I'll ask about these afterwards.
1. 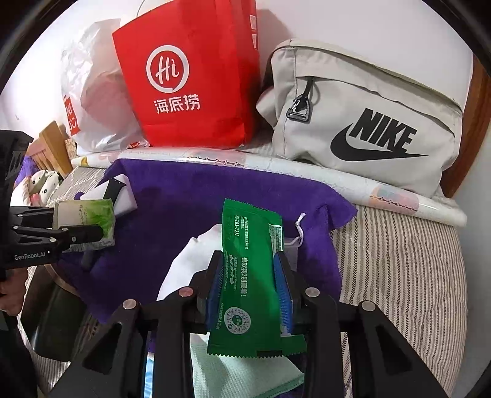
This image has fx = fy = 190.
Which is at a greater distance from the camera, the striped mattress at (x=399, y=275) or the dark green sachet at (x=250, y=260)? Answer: striped mattress
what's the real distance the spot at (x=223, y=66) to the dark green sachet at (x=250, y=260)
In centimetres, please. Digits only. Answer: 24.3
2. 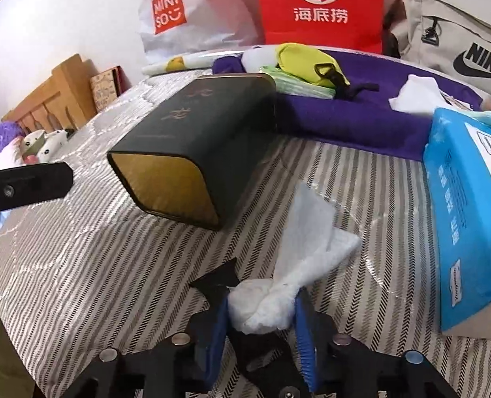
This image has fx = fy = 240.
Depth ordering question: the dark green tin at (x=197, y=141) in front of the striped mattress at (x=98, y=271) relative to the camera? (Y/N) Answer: Y
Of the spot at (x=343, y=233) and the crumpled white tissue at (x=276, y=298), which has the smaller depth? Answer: crumpled white tissue at (x=276, y=298)
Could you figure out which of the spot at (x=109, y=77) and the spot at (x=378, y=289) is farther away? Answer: spot at (x=109, y=77)
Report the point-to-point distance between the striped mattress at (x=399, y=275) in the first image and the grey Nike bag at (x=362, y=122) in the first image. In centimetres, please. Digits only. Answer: 18.8
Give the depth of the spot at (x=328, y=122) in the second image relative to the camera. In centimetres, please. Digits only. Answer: 19.0
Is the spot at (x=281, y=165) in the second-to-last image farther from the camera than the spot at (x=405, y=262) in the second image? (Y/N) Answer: Y
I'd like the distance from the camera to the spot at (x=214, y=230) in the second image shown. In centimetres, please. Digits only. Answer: 16.1
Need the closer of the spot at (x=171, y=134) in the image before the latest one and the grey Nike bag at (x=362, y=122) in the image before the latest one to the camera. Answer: grey Nike bag at (x=362, y=122) in the image before the latest one
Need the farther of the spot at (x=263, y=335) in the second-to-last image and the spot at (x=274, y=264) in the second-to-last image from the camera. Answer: spot at (x=274, y=264) in the second-to-last image
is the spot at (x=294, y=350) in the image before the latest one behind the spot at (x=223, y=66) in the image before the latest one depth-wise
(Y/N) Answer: N
